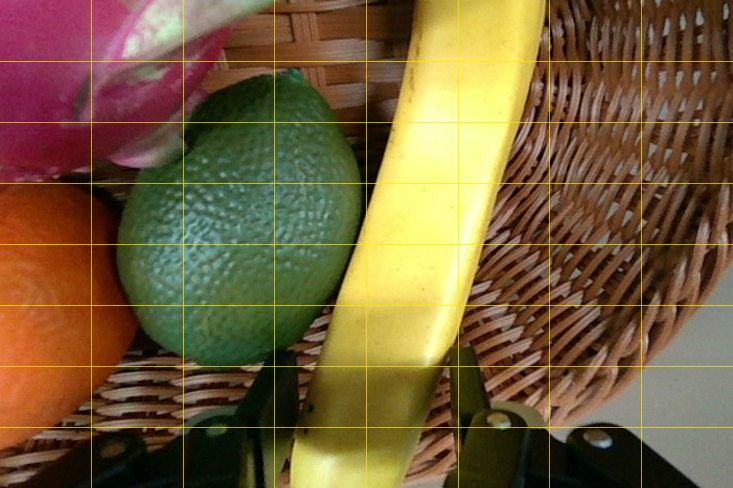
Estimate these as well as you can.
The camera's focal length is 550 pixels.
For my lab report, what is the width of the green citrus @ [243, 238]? 0.08 m
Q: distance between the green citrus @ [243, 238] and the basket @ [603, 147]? 0.12 m
